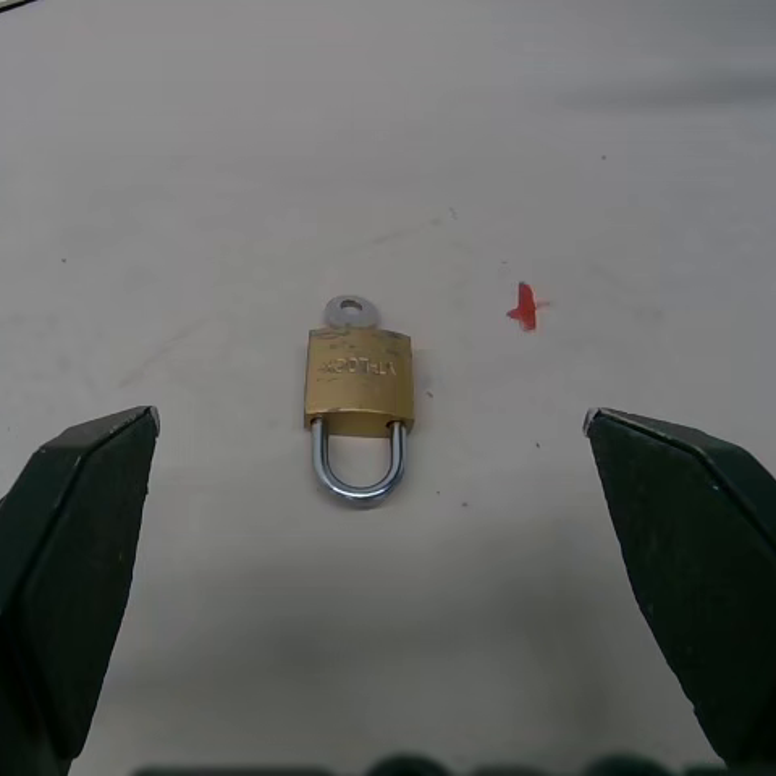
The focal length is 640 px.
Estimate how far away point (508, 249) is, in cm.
17.3
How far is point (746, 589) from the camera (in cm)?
6.7
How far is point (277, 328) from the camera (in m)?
0.15
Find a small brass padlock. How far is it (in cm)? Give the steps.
Location: (358, 362)
Endpoints: (304, 400), (413, 400)
Apparent size = 413 - 304 = 109 px
True size ≈ 2.3 cm
Depth = focal length * true size / apparent size = 640 * 2.3 / 109 = 13.5 cm
